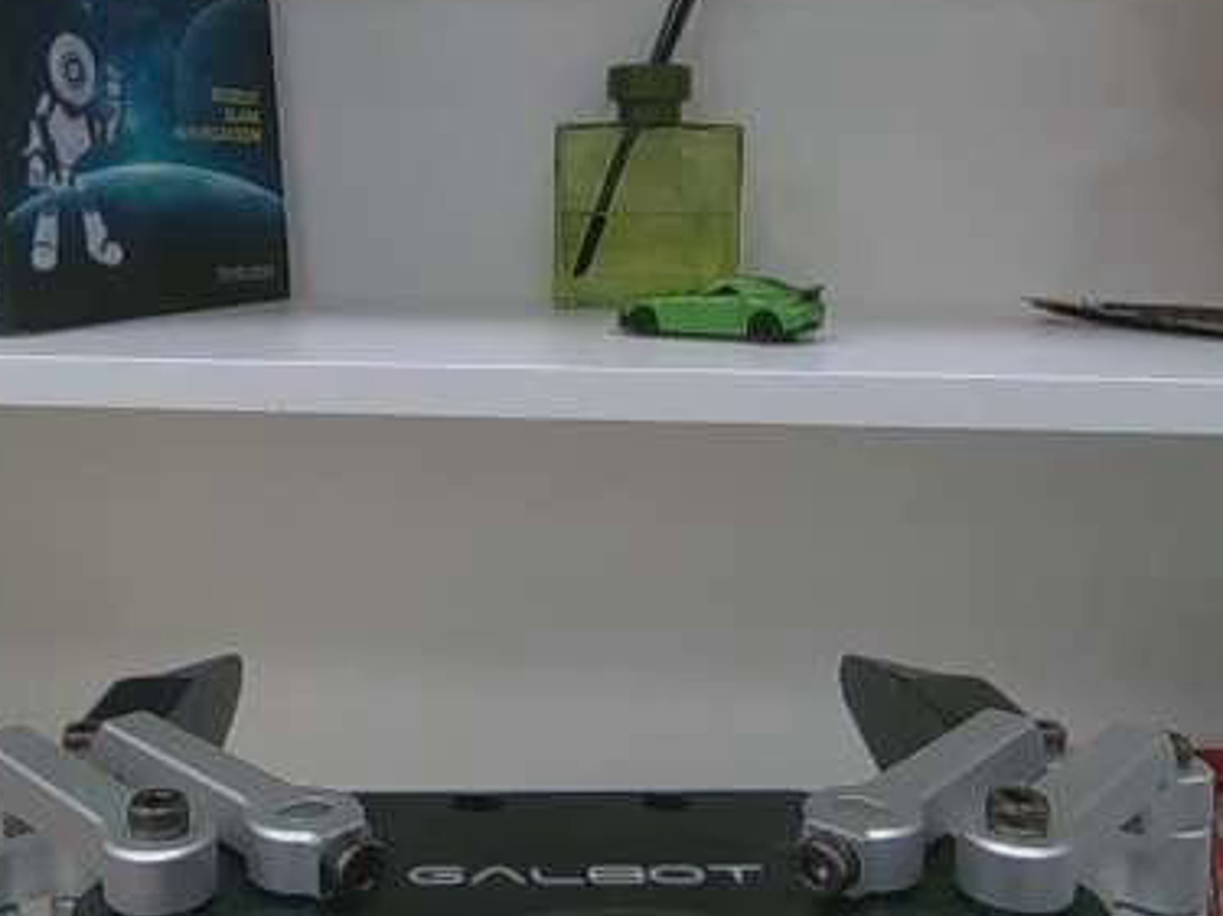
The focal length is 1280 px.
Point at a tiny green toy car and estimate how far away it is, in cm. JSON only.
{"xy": [745, 304], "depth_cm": 48.7}
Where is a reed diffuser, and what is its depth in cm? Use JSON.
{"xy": [650, 180], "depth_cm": 61.1}
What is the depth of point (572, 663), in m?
0.694
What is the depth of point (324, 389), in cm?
44.0
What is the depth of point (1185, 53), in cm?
61.2
